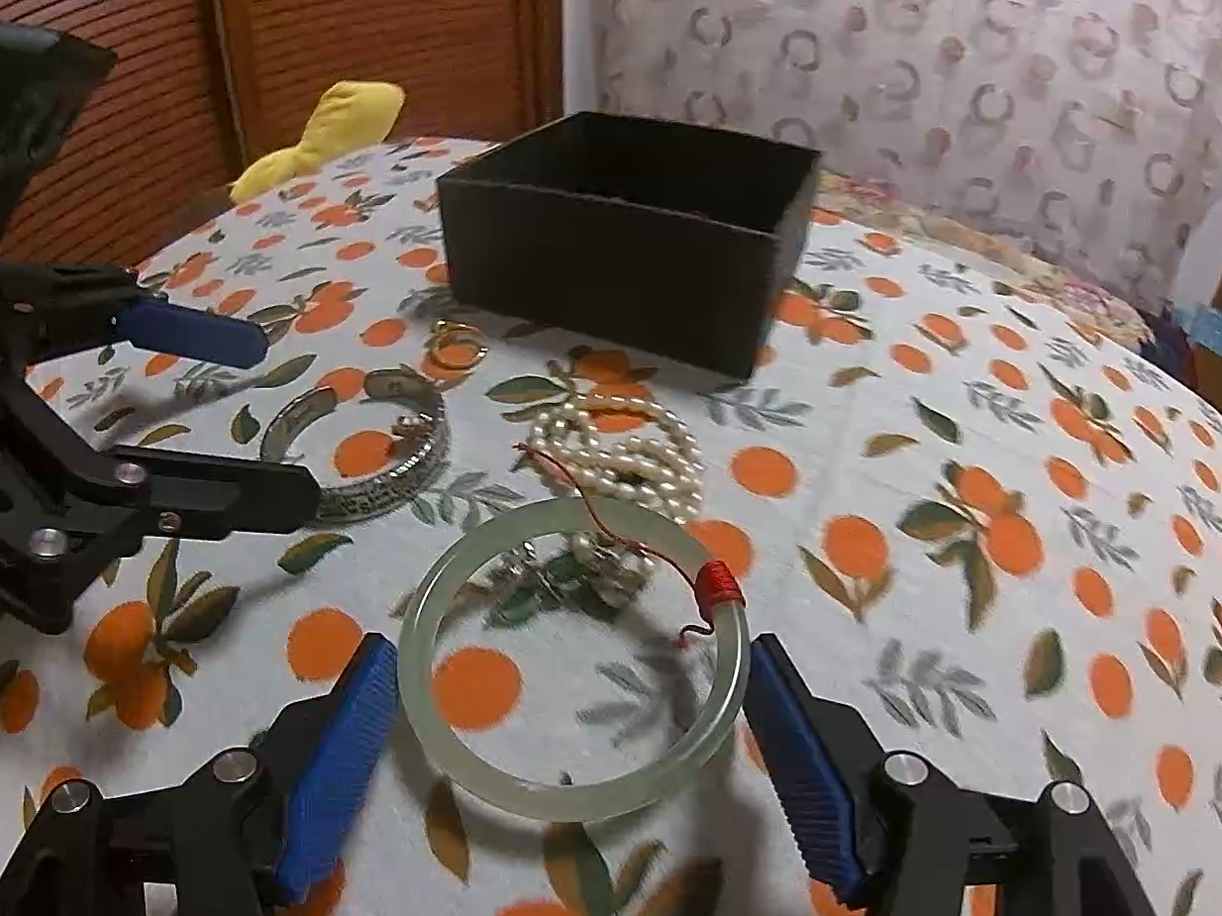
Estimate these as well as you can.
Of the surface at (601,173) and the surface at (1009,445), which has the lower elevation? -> surface at (1009,445)
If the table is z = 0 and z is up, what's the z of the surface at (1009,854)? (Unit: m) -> 0.052
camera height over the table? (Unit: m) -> 0.130
